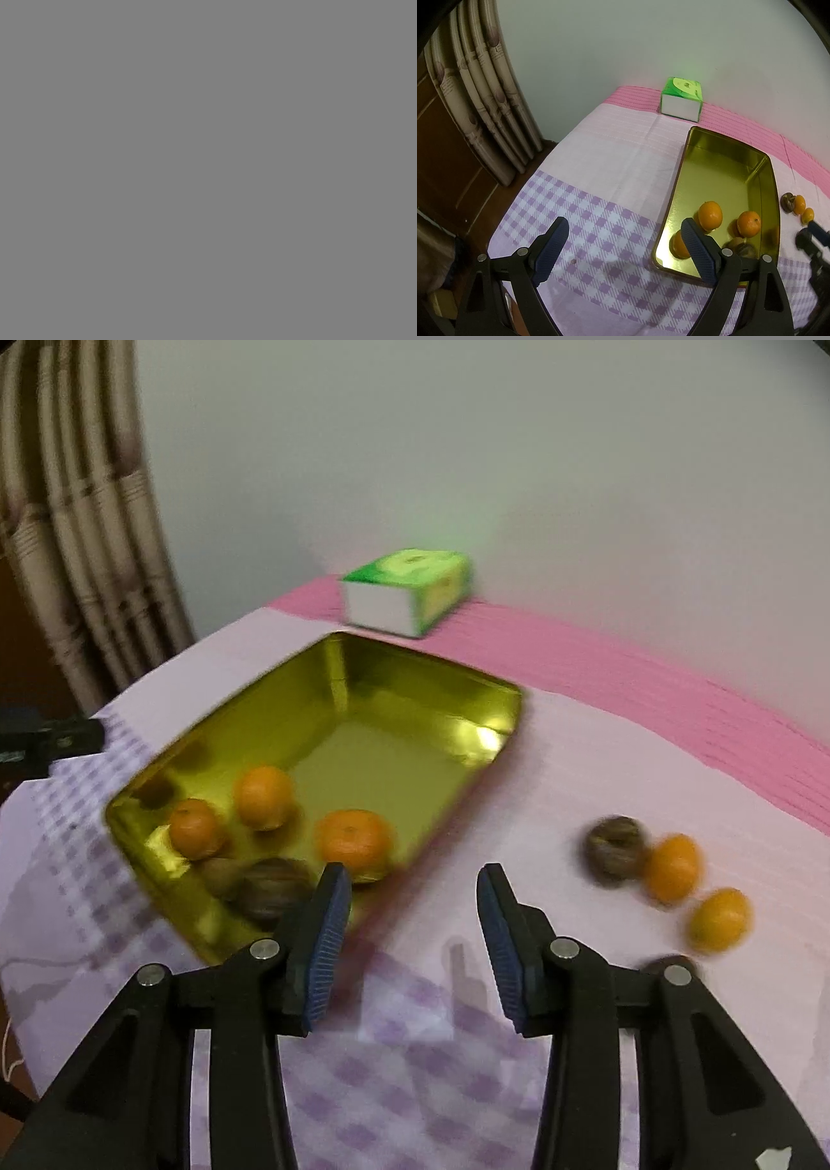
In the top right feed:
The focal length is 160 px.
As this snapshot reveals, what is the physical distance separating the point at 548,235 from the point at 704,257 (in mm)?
90

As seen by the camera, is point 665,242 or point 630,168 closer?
point 665,242

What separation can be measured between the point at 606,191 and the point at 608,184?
0.01 meters

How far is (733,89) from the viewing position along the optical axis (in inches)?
12.50

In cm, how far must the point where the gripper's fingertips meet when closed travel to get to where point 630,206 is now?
9.3

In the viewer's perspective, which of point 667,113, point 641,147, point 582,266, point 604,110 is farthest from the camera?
point 604,110

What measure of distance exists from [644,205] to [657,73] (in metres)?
0.39

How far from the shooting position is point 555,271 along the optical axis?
0.562 ft

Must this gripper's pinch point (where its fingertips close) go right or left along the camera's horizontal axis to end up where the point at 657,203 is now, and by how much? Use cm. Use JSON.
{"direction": "right", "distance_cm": 4.8}

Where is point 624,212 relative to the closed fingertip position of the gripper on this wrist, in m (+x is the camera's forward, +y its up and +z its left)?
(0.088, -0.017, 0.000)

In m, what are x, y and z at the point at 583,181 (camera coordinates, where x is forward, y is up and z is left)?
(0.254, -0.009, 0.065)

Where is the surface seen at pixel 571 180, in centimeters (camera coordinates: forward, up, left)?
(25.6, -0.8, 8.9)

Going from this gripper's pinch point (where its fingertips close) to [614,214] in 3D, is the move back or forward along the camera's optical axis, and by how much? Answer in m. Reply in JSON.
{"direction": "forward", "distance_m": 0.086}

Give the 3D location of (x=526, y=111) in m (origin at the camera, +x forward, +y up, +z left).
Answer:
(0.789, 0.393, 0.604)

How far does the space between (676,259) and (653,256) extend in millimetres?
58

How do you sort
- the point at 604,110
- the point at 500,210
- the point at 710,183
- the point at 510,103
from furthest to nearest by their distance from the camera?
the point at 500,210 > the point at 510,103 > the point at 604,110 > the point at 710,183

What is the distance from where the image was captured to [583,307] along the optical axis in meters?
0.14

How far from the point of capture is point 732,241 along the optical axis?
0.17 m

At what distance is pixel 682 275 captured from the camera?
126mm

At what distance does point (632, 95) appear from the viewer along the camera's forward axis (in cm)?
41.9

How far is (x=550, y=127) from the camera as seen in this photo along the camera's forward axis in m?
0.85

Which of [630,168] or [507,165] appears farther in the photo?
[507,165]

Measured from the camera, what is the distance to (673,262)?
173 mm

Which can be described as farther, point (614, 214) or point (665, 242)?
point (614, 214)

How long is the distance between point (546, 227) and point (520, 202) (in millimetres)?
77

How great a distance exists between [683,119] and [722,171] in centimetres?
16.2

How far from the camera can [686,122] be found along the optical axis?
1.101 ft
